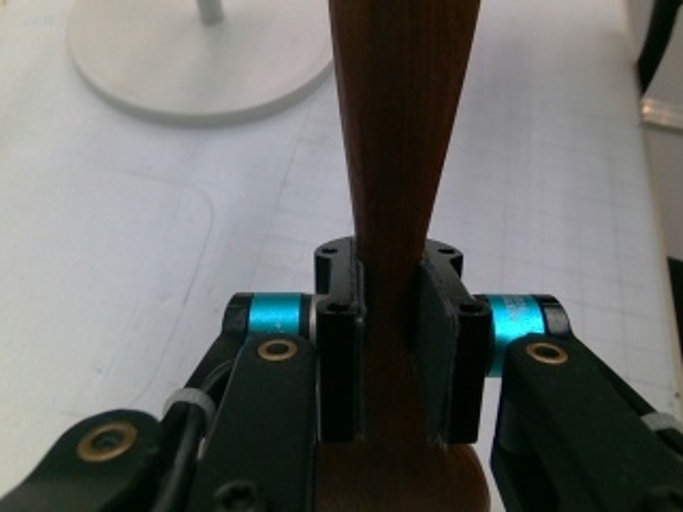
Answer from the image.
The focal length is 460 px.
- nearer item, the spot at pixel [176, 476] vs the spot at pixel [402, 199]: the spot at pixel [176, 476]
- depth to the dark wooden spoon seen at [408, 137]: 7.0 cm
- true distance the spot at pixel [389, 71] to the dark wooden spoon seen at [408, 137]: 1.0 cm
